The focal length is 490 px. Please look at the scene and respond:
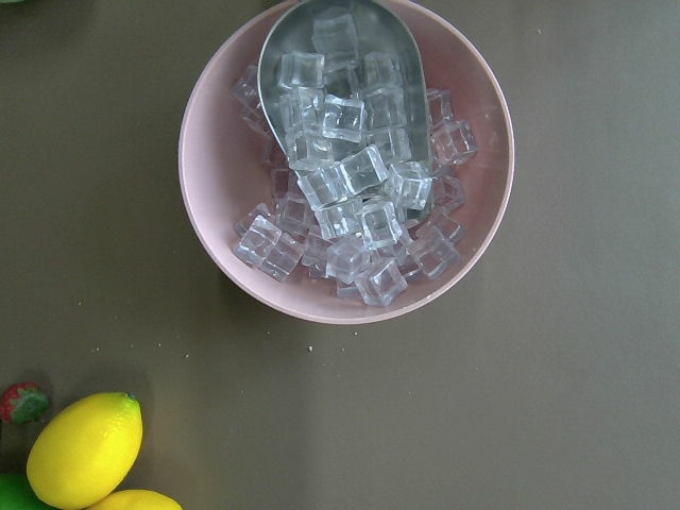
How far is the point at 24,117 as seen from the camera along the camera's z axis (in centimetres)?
40.5

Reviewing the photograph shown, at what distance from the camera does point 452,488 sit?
38.1cm

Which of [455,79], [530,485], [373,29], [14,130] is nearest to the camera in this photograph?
[373,29]

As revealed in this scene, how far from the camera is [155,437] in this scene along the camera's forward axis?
15.46 inches

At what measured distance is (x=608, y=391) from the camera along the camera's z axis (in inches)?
14.84

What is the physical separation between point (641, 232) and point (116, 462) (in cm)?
42.4

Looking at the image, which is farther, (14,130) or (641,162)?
(14,130)

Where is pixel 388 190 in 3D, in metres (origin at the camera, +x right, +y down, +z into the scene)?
(0.029, -0.038, 0.301)

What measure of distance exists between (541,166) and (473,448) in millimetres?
226

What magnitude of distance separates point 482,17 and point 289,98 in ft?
0.620

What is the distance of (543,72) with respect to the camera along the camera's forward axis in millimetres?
384

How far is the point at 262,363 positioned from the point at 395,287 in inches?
5.58

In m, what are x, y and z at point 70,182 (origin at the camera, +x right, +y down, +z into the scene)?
(-0.221, -0.058, 0.402)

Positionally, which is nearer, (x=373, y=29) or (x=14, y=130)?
(x=373, y=29)

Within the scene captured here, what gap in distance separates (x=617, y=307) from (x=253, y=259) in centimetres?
27.9

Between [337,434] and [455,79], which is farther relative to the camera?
[337,434]

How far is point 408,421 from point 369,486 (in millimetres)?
59

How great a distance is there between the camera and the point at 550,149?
38.3 cm

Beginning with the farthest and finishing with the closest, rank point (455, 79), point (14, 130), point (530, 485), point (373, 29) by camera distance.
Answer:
point (14, 130), point (530, 485), point (455, 79), point (373, 29)

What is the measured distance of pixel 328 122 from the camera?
303 mm

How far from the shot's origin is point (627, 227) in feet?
1.242

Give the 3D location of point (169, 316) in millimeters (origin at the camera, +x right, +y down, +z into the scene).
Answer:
(-138, 50, 395)

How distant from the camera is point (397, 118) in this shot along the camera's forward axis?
0.302 meters
